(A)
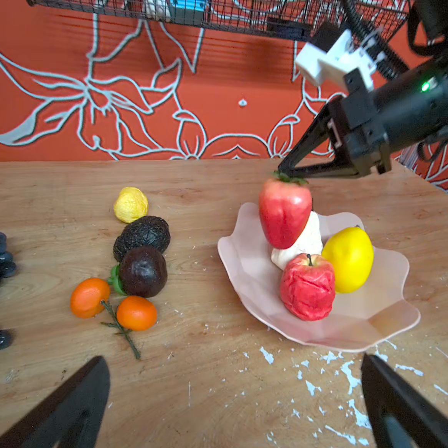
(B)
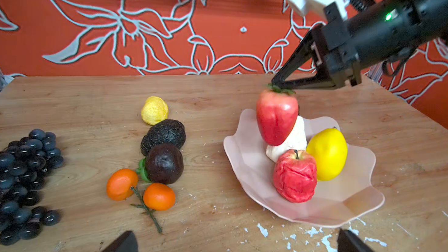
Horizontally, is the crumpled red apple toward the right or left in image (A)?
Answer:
right
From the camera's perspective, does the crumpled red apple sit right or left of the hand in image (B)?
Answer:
right
